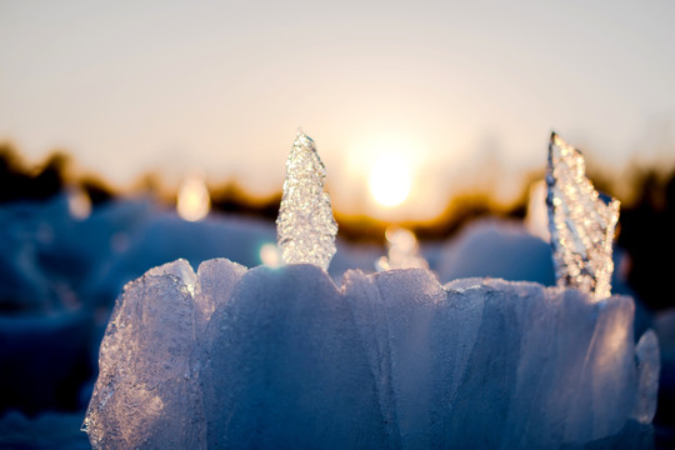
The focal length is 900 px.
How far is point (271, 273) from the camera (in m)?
0.40
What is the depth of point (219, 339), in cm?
39.6
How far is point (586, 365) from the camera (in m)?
0.46
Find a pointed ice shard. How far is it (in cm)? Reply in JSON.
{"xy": [579, 223], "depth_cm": 50.2}
